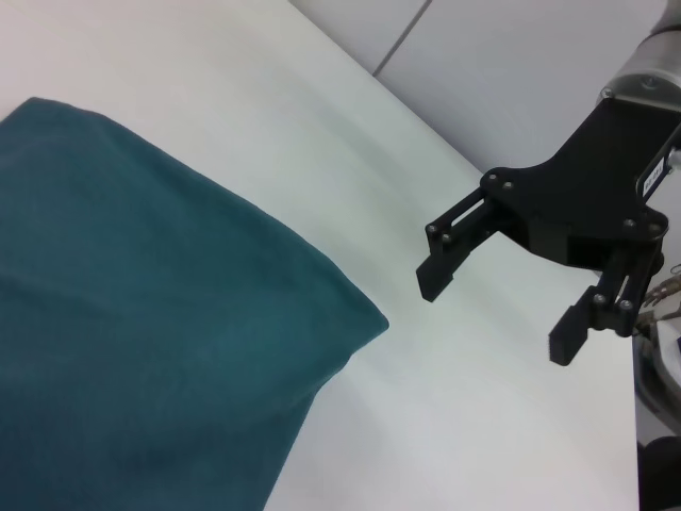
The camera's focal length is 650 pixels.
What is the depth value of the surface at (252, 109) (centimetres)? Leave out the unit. 52.9
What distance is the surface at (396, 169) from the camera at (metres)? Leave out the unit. 0.612
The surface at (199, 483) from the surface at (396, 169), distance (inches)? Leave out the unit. 15.6
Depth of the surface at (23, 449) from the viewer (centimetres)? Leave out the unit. 24.7
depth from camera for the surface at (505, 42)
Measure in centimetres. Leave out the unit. 66.7
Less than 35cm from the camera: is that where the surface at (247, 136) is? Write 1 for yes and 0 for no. 0
